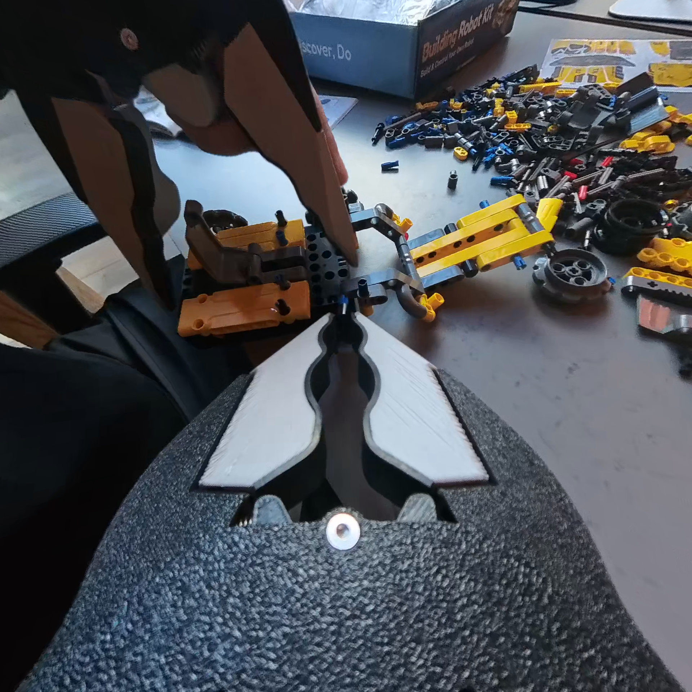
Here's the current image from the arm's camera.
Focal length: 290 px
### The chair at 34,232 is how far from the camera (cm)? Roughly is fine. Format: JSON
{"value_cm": 32}

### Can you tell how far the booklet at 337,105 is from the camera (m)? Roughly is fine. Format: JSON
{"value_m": 0.34}

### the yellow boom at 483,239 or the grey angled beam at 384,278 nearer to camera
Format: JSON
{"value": "grey angled beam"}

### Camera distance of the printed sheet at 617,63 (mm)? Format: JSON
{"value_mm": 310}

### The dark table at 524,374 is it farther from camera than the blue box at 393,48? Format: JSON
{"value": false}

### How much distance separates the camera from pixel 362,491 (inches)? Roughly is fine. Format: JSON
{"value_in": 5}

